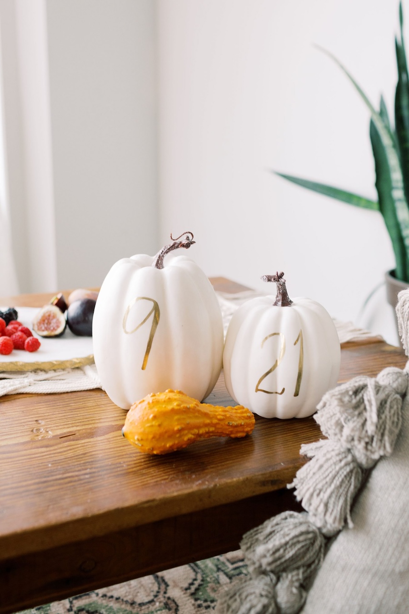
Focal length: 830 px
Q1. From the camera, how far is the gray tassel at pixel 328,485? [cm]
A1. 74.1 centimetres.

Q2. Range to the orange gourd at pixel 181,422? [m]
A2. 0.799 metres.

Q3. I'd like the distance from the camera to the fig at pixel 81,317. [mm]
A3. 1161 millimetres.

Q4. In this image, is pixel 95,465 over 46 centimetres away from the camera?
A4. Yes.

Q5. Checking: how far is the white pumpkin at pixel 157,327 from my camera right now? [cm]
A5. 85.3 centimetres.

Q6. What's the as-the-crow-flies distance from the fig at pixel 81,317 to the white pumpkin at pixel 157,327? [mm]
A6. 332 millimetres.

